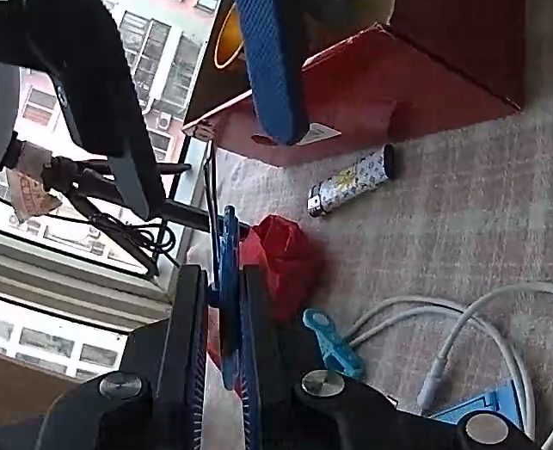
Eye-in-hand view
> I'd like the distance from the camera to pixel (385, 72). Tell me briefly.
0.224 meters or so.
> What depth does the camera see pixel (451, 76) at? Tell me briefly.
I'd say 0.212 meters.
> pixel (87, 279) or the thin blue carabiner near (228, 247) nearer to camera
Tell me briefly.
It's the thin blue carabiner near (228, 247).
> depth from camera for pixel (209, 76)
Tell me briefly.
It's 0.414 meters away.
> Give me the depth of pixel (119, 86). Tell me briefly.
Roughly 0.113 meters.
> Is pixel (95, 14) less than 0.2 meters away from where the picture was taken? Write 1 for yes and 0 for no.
1
